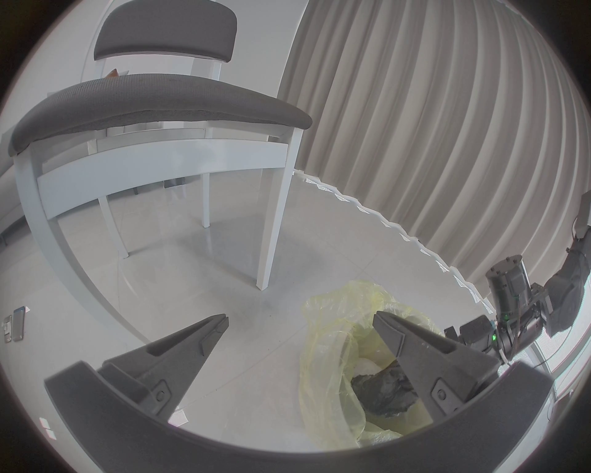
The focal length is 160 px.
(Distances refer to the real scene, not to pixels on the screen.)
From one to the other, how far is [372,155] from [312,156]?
59.6cm

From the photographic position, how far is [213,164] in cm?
16.1

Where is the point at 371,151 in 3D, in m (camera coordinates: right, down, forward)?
(0.621, -0.700, 1.146)

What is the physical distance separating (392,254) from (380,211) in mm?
558

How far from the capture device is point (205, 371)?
253 mm

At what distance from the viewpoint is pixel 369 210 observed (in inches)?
50.60

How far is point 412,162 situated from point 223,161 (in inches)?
50.65

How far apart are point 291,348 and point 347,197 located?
130.9 cm

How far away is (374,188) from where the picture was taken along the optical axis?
118.6 centimetres

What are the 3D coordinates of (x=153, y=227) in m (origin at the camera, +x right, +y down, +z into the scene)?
(-0.602, -0.040, 0.534)

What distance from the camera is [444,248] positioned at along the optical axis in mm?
924

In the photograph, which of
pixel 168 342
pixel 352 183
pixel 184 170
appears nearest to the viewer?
pixel 168 342

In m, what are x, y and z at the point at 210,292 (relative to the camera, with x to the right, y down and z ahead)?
(-0.248, 0.160, 0.414)

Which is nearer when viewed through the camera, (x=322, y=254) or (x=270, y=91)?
(x=322, y=254)

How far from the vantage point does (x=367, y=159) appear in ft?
3.888

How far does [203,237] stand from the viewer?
57.8 centimetres

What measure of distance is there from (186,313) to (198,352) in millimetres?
398

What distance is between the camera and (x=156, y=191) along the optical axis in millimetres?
753

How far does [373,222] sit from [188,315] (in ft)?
3.955

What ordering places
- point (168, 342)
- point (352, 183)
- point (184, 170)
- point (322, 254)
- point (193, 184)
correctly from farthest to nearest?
point (352, 183)
point (193, 184)
point (322, 254)
point (184, 170)
point (168, 342)

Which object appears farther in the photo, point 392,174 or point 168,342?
point 392,174

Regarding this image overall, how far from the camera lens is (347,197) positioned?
1.392 m

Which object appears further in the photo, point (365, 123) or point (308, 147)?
point (308, 147)
